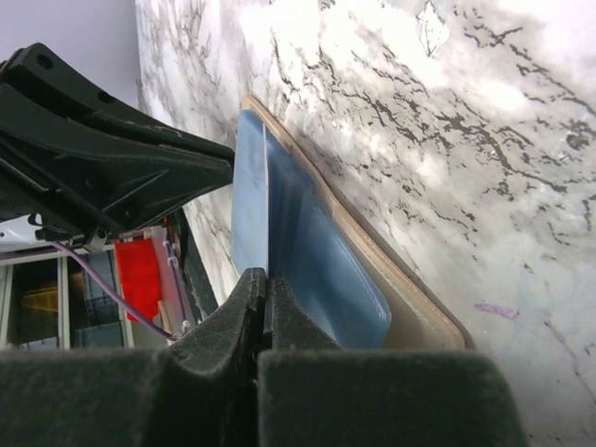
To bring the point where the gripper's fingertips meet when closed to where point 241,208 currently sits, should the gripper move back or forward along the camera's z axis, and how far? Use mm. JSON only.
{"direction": "forward", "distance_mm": 58}

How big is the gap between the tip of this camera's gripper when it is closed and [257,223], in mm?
47

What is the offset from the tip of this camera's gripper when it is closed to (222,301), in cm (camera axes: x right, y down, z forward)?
(-5.5, 4.8, 19.9)

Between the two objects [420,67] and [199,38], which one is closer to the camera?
[420,67]

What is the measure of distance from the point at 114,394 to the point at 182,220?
45.4cm

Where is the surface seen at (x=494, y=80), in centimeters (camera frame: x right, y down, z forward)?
(3.9, -2.9, 8.2)

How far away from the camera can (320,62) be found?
0.141 meters

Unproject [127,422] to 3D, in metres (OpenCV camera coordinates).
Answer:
(-0.013, 0.015, 0.030)

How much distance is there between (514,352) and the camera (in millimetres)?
87

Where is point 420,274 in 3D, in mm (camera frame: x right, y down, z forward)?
(33, 14, 110)

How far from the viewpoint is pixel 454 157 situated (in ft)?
0.309

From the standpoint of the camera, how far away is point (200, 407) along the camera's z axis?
0.154ft

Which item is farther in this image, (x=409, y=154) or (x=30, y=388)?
(x=409, y=154)

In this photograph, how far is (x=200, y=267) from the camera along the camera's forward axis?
1.369 ft

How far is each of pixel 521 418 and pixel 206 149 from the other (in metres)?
0.185

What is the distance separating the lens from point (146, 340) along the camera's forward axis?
2.289 metres

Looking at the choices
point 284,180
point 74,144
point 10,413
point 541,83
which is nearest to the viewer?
point 10,413

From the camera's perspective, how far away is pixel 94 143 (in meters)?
0.198

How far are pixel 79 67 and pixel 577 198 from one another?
75.2cm

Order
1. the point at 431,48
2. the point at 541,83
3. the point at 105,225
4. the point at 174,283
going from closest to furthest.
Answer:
the point at 541,83
the point at 431,48
the point at 105,225
the point at 174,283

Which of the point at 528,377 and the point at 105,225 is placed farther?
the point at 105,225

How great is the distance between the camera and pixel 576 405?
7.7cm

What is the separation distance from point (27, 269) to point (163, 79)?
2671mm

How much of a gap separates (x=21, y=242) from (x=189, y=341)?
18.25 inches

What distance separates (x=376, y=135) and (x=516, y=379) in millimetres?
71

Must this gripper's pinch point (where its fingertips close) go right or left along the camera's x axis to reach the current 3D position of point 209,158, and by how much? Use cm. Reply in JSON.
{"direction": "left", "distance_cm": 3.7}

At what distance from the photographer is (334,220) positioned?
5.63 inches
